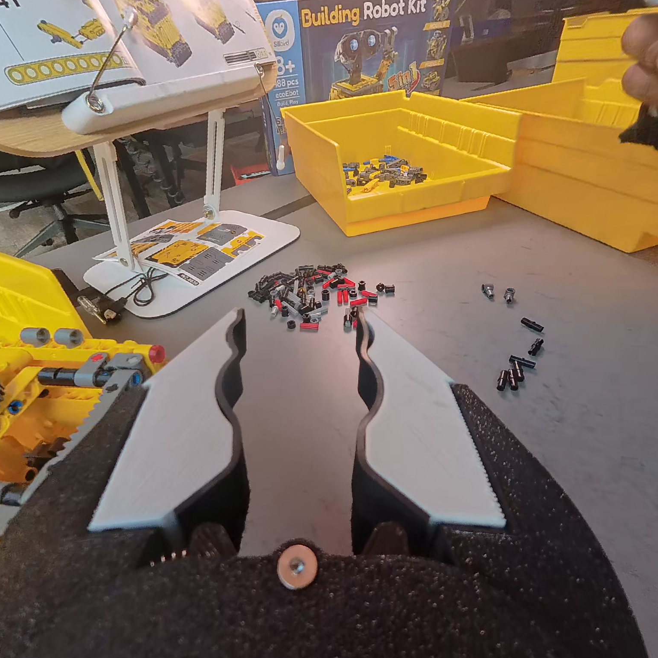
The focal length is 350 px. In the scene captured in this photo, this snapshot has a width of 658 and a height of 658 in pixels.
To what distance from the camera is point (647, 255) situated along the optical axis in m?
0.358

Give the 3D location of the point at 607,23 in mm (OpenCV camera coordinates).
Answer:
(403, -442, 560)

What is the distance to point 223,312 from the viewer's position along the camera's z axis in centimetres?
32.2

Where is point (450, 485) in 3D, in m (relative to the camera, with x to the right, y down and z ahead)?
(0.024, 0.031, 0.068)

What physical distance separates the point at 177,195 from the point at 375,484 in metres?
1.996

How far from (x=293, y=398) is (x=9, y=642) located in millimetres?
198

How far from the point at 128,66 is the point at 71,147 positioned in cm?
7.3

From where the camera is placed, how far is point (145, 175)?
8.750 feet

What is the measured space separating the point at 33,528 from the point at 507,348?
11.14 inches

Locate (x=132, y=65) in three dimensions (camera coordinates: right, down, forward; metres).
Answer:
(-0.144, -0.190, 0.255)

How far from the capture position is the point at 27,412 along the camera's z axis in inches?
6.39

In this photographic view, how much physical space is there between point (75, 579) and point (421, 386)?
82 millimetres

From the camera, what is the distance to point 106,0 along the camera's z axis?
0.253 metres

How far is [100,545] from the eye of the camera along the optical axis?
0.176ft

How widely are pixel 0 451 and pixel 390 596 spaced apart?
0.620 ft

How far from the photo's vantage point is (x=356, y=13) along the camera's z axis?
54.0cm

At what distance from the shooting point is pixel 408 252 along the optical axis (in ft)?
1.285

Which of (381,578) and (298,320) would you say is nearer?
(381,578)

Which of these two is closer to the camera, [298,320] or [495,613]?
[495,613]

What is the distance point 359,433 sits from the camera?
7.9 cm
